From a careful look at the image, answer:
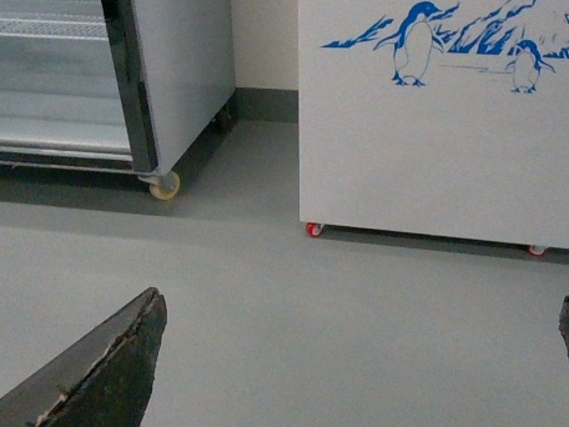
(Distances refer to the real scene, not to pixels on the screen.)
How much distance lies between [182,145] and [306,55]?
0.32 metres

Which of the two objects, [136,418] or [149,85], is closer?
[136,418]

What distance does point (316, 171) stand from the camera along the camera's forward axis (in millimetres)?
871

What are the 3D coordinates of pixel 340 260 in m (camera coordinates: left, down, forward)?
(-0.098, 0.082, 0.874)

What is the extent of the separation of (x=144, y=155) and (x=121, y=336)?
0.83 metres

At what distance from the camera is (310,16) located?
28.93 inches

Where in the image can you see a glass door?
(19, 36)

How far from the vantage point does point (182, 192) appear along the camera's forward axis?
1.09m

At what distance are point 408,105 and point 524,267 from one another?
34.6cm

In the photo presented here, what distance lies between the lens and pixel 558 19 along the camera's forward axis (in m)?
0.65

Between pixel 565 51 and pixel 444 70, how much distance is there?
0.17m

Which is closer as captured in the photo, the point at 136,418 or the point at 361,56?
the point at 136,418

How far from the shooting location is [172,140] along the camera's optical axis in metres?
0.92

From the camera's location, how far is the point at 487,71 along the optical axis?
2.345 feet

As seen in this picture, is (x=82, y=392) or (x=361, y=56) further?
(x=361, y=56)

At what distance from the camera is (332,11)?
726mm

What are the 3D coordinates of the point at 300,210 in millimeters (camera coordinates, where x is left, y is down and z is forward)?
(-33, -7, 1014)

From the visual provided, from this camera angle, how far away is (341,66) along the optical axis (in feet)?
2.51
